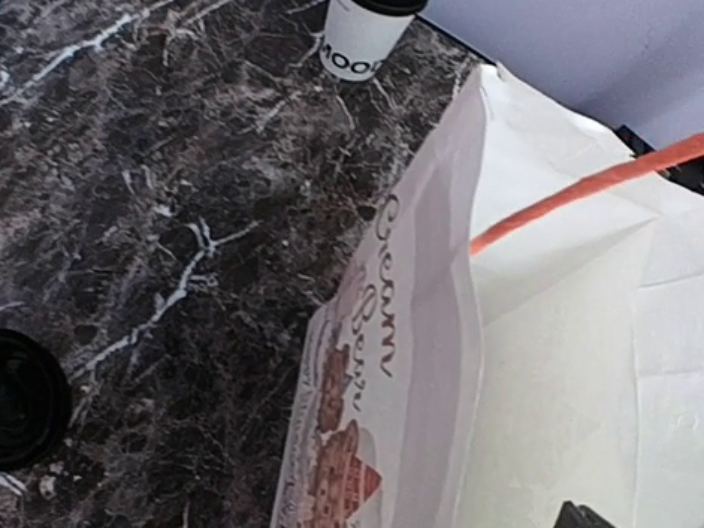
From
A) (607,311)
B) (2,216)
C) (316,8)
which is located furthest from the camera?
(316,8)

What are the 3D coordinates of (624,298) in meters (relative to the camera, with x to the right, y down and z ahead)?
(0.124, 0.015, 0.211)

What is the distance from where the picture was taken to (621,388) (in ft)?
0.652

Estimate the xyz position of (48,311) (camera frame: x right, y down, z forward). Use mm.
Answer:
(-218, 34, 324)

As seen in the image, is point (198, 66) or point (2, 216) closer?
point (2, 216)

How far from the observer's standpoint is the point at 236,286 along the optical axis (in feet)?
1.239

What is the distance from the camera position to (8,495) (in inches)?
10.47

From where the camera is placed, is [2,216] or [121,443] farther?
[2,216]

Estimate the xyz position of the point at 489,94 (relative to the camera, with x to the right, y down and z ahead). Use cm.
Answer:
(4.2, -5.1, 14.7)

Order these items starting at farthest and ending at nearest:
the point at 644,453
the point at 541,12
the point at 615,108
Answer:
the point at 615,108, the point at 541,12, the point at 644,453

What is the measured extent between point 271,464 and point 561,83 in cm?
59.8

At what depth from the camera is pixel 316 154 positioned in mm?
447

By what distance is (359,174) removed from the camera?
1.485 ft

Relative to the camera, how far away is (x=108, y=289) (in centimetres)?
34.6

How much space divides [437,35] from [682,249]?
471mm

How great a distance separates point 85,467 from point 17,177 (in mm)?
237

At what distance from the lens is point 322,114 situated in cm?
46.8

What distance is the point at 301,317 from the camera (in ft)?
1.256

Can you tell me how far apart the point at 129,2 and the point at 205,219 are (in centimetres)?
27.9

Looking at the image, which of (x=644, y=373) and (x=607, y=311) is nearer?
(x=644, y=373)

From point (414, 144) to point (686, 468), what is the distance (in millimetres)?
389

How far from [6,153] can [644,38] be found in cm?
69.6

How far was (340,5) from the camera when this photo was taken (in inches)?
16.43
